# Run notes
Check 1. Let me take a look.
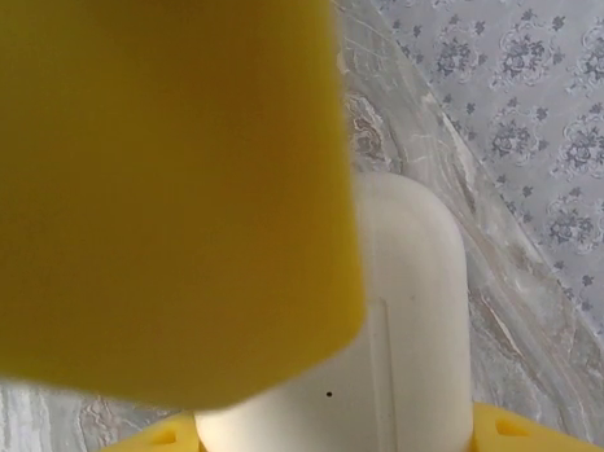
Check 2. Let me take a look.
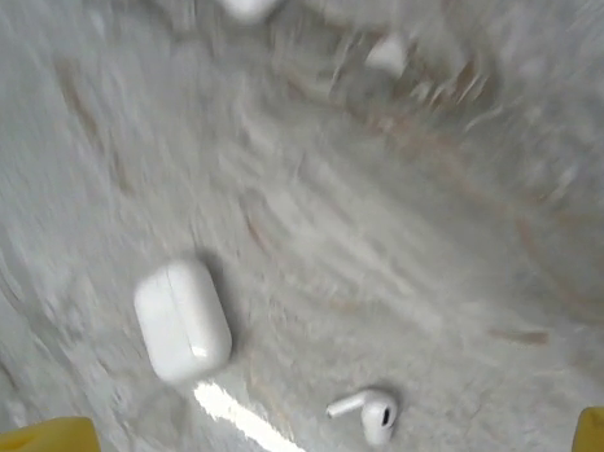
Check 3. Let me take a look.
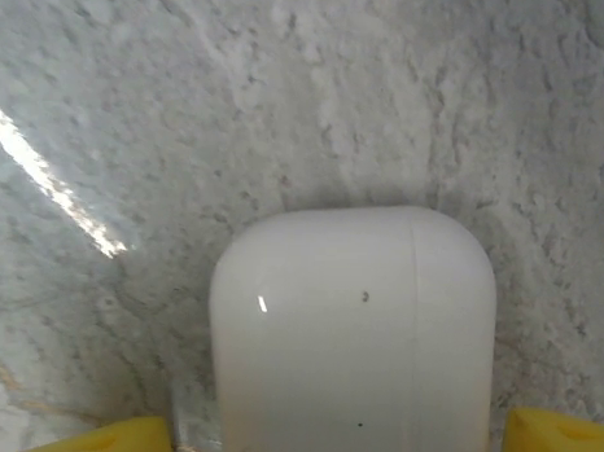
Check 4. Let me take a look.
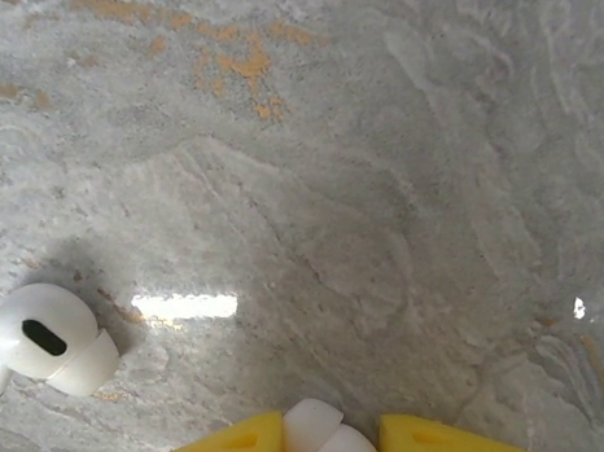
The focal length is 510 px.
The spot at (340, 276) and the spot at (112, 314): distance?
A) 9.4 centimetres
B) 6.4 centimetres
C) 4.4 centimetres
C
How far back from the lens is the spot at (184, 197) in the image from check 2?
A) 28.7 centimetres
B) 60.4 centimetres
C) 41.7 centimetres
A
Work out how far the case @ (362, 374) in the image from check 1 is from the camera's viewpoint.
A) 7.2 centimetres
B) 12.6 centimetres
A
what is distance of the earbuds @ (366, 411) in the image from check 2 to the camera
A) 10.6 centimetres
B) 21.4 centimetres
B
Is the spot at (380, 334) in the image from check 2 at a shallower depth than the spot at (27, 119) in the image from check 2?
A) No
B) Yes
B
